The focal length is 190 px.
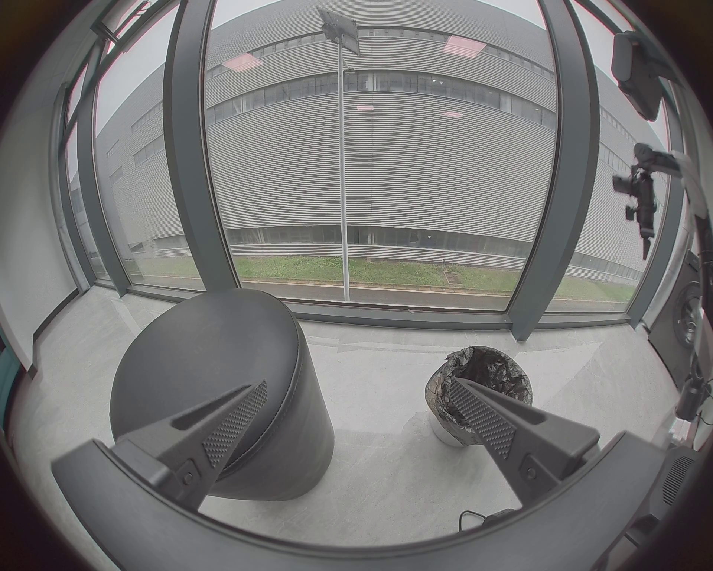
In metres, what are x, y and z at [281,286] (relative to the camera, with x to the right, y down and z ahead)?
(-0.375, -0.002, 0.917)

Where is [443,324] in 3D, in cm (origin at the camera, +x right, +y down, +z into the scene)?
(39.4, 17.4, 82.0)

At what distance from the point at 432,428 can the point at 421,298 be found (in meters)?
0.54

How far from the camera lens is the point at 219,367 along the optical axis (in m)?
0.19

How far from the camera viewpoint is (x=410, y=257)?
0.77 meters

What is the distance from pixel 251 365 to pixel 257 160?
29.89 inches

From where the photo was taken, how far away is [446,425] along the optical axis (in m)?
0.33

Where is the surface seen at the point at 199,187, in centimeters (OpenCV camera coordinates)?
(-65.1, -41.0, 59.8)

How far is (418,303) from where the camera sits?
87.9 centimetres

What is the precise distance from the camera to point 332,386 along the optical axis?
619mm

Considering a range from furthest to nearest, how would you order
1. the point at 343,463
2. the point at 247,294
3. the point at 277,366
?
the point at 343,463 > the point at 247,294 > the point at 277,366

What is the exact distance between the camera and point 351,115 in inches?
20.09

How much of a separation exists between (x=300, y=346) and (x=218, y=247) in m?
0.83

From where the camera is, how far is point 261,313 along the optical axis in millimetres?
268

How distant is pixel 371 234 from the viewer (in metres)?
0.73

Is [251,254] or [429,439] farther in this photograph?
[251,254]

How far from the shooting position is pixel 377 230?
72.2 cm

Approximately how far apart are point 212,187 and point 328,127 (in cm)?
56.0

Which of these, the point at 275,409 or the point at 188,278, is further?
the point at 188,278

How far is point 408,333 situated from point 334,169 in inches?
28.62

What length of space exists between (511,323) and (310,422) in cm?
97.8

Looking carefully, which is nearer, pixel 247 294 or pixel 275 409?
pixel 275 409

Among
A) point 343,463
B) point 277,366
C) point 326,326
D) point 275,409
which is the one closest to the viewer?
point 275,409
